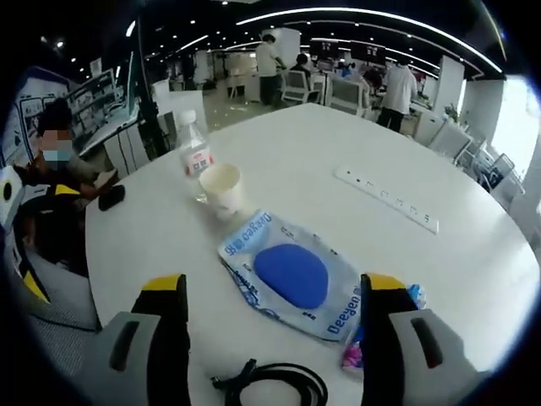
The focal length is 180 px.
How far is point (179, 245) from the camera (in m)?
0.261
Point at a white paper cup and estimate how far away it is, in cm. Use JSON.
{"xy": [221, 181], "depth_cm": 26.1}
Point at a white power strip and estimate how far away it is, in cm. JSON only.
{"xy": [344, 173], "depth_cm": 40.8}
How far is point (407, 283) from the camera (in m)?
0.201
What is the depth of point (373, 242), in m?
0.265
